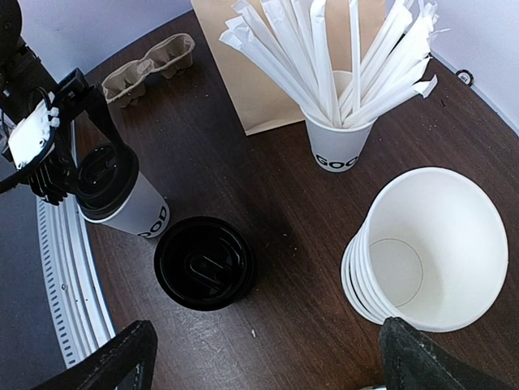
Q: To extend this photo's scene beyond the cup @ (426, 259), continuing away from the gripper, should I add canvas on the left or right edge?
(A) left (B) right
A: B
Q: To bring the cup @ (426, 259) horizontally closer to the lid @ (204, 259), is moving it rightward in the image the wrong way?
(A) no (B) yes
A: B
